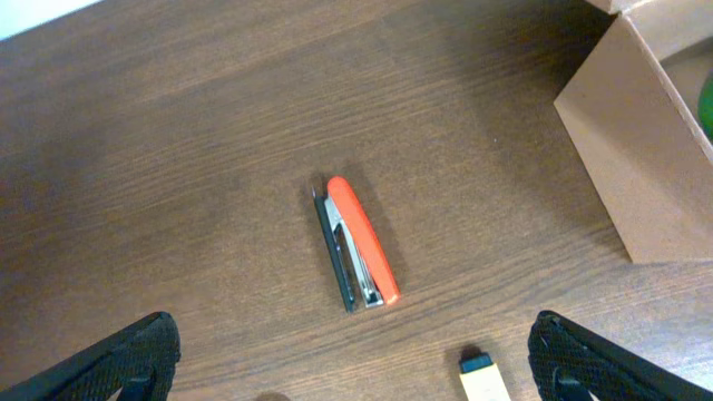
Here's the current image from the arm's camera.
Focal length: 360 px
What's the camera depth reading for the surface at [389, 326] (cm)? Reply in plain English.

It's about 27.3 cm away.

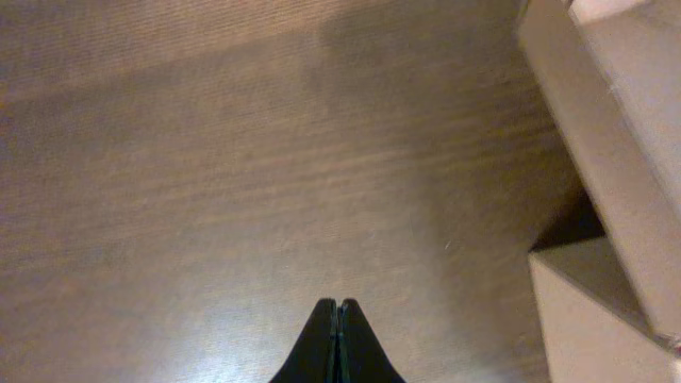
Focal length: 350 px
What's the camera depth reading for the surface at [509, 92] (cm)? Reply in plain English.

It's about 20.0 cm away.

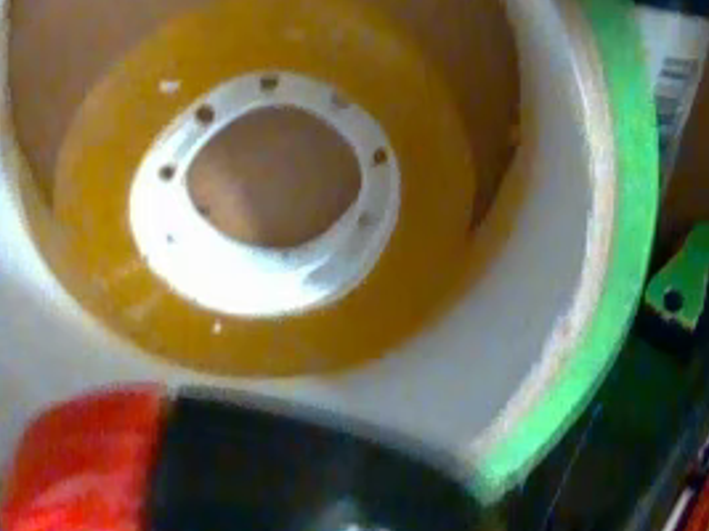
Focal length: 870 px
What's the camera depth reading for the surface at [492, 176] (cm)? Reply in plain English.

It's about 12.3 cm away.

